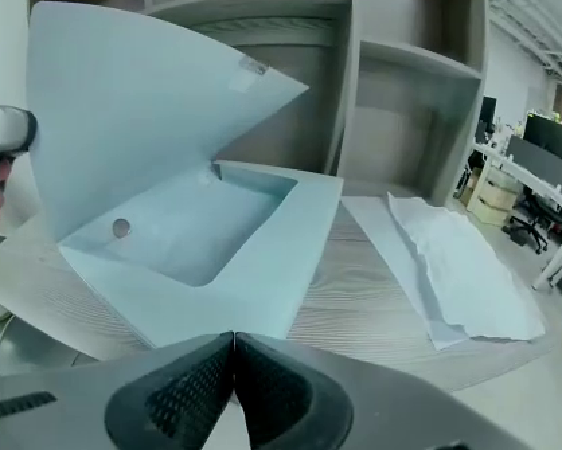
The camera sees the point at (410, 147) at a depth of 0.452 m.
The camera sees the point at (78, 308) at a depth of 0.147 m.
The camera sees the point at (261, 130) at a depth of 0.438 m.
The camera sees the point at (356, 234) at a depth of 0.301 m.
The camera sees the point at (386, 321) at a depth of 0.186 m.
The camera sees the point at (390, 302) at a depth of 0.204 m.
